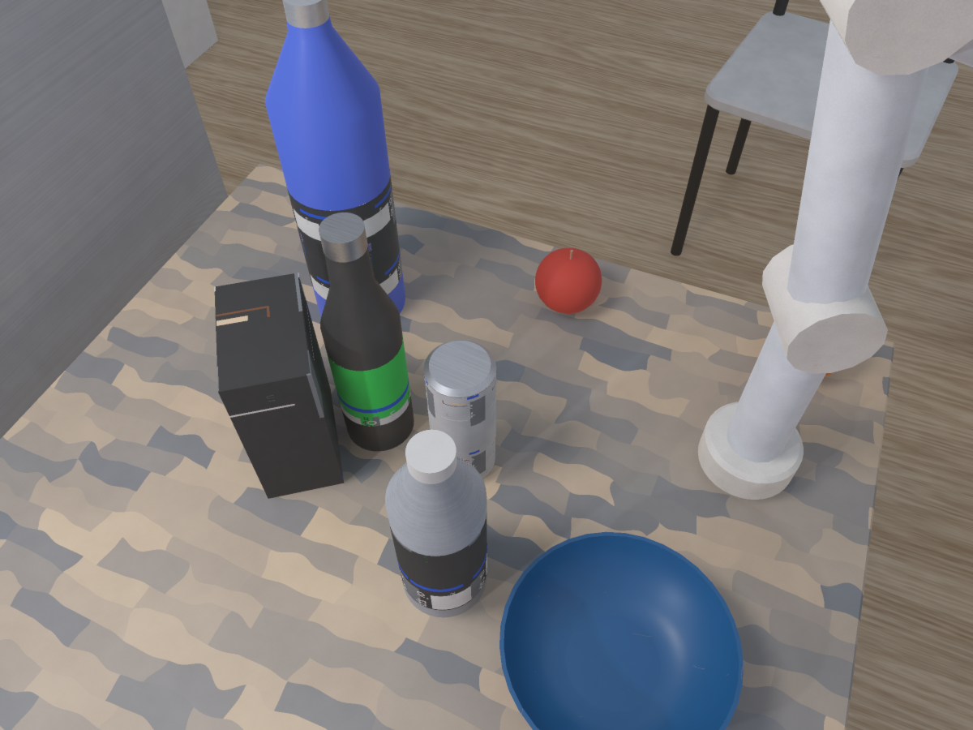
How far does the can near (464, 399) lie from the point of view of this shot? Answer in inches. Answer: 21.8 inches.
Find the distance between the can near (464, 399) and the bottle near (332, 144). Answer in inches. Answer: 8.6 inches.
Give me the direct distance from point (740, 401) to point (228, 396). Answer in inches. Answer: 15.1 inches.
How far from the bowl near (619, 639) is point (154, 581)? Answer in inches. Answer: 14.1 inches.
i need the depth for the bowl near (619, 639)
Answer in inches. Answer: 22.5 inches.
